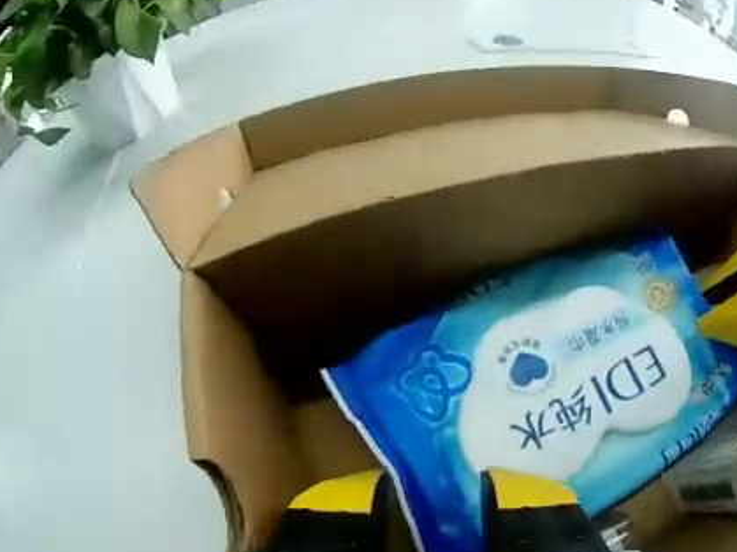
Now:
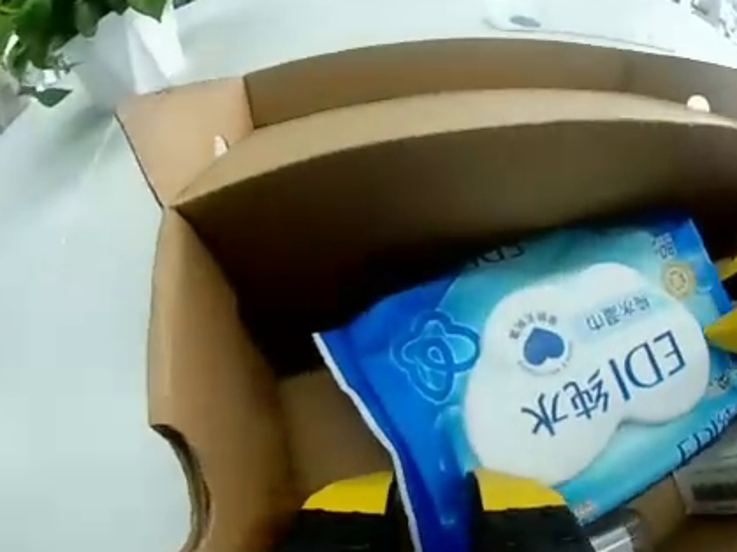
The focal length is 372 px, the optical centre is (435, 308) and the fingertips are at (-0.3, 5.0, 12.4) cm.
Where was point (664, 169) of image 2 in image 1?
[642, 192]
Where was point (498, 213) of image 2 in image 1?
[485, 250]
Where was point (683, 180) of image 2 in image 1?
[662, 199]
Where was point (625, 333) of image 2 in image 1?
[606, 350]
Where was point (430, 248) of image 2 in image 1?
[423, 284]
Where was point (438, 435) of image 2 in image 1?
[436, 454]
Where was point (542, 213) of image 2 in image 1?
[526, 245]
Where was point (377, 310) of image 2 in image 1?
[377, 345]
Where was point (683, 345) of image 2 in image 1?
[663, 357]
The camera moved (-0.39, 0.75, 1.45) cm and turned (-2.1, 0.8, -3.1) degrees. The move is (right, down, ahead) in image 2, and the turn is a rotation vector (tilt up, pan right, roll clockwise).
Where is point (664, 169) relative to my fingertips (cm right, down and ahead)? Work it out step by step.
Same point in image 1: (642, 192)
Lens distortion: too large to triangulate
Depth ≈ 13.1 cm
Right of the camera ≈ 9.9 cm
Down from the camera ≈ -6.0 cm
From the fingertips = (right, down, depth) - fingertips = (9.9, -6.0, 13.1) - (-0.3, 5.0, 12.4) = (10.2, -11.0, 0.7) cm
Between the fingers? no
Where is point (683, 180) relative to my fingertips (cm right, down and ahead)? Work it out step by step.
Same point in image 1: (662, 199)
Lens distortion: too large to triangulate
Depth ≈ 13.9 cm
Right of the camera ≈ 11.7 cm
Down from the camera ≈ -6.0 cm
From the fingertips = (right, down, depth) - fingertips = (11.7, -6.0, 13.9) - (-0.3, 5.0, 12.4) = (12.0, -11.0, 1.5) cm
Between the fingers? no
